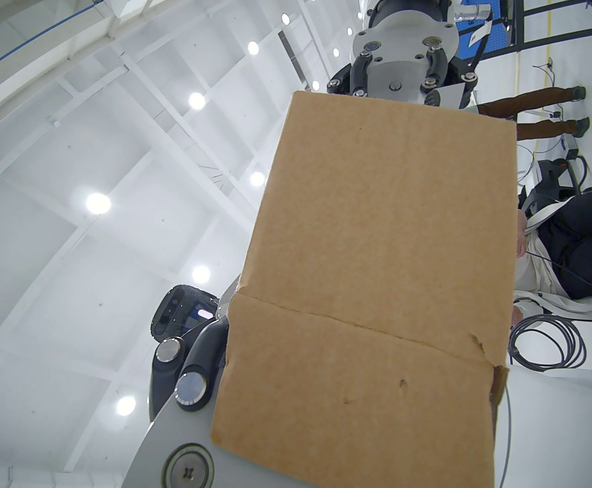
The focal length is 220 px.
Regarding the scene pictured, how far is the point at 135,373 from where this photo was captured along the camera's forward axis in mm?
3317

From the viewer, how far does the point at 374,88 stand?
151 millimetres

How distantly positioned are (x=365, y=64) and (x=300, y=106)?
11.1cm

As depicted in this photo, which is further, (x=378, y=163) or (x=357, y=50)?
(x=357, y=50)

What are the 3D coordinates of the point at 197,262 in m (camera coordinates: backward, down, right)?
(-3.681, 0.429, -1.390)

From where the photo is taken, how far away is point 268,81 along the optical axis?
4.235 m

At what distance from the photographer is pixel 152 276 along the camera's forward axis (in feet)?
10.911

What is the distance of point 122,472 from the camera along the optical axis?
124.30 inches

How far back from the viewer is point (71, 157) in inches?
105.76

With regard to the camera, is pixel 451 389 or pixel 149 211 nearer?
pixel 451 389

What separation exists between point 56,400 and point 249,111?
5268 millimetres

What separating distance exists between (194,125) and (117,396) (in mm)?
4287

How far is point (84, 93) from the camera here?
2693mm

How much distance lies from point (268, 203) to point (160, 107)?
13.457 feet

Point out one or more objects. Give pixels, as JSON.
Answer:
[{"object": "black cable", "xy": [541, 342]}]

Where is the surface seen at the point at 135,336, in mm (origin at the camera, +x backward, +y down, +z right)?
(-3279, 1484, -2161)

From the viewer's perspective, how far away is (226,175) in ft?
12.195
